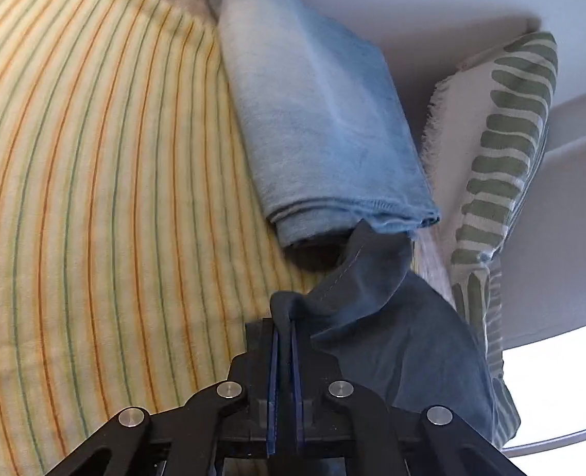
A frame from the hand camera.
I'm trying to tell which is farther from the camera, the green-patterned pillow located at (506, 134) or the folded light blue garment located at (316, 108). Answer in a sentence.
The green-patterned pillow is the farther one.
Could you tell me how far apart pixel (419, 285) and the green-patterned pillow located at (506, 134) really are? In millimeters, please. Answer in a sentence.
It comes to 435 mm.
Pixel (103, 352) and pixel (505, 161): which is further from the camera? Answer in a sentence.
Pixel (505, 161) is further.
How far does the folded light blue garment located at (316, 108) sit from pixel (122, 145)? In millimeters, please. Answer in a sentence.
It's about 116 mm.
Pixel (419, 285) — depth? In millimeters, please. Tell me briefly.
Roughly 240 mm from the viewpoint.
